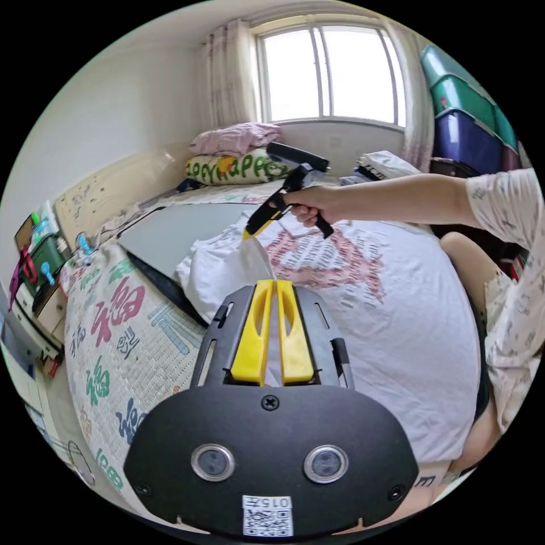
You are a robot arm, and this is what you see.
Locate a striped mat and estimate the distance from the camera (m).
The camera can't see the striped mat from here.
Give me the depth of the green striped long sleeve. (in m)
No green striped long sleeve in view, so I can't say.
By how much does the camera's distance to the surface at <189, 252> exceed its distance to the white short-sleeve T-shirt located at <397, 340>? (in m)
0.282 metres
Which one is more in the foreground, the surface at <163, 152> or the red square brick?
I can't see the red square brick here.
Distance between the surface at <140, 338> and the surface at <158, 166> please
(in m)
2.429 metres
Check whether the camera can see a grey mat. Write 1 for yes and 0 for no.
1
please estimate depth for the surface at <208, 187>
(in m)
1.721 metres
